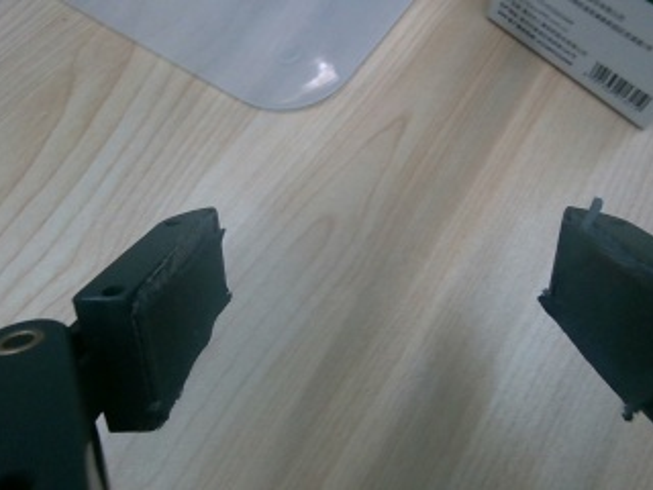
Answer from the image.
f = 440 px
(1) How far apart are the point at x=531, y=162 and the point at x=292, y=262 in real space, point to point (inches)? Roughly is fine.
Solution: As the crow flies, the point at x=531, y=162 to the point at x=292, y=262 is 4 in.
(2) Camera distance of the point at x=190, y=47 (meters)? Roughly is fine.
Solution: From the viewpoint of this photo, the point at x=190, y=47 is 0.19 m away.
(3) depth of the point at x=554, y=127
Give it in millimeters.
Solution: Looking through the camera, the point at x=554, y=127 is about 157 mm away.
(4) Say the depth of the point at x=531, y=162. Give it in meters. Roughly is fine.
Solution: Seen from the camera, the point at x=531, y=162 lies at a depth of 0.15 m.
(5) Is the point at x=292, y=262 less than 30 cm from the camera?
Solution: Yes.
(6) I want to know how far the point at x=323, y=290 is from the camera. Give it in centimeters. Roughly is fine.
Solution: The camera is separated from the point at x=323, y=290 by 14 cm.
